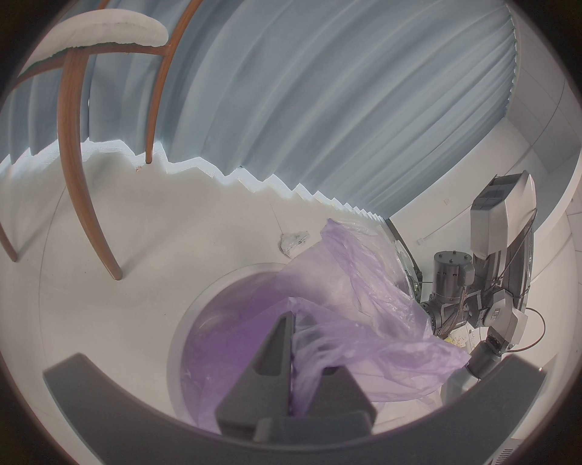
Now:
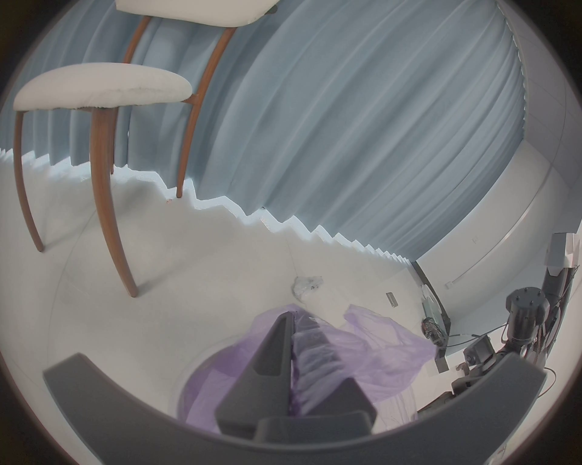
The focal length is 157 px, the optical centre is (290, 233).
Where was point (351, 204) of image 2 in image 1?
[331, 161]
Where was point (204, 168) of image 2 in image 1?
[175, 128]
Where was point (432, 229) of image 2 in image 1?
[406, 189]
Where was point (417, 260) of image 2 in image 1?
[390, 217]
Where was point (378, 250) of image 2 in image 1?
[355, 208]
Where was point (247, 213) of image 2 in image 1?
[225, 173]
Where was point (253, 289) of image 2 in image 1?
[241, 250]
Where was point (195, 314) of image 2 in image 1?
[187, 285]
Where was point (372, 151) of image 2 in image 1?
[355, 108]
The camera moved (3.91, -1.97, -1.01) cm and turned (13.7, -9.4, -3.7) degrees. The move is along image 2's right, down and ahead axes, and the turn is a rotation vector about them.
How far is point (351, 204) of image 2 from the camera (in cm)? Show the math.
In image 1: (331, 161)
Lens distortion: small
With the camera's turn undone = (331, 161) rotated by (-13.7, 9.4, 3.7) degrees = (359, 203)
Disparity in x = 359 - 351 = 8 px, too small to triangulate
Estimated depth ≈ 86.2 cm
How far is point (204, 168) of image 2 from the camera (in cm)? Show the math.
In image 1: (175, 128)
Lens distortion: too large to triangulate
Estimated depth ≈ 50.0 cm
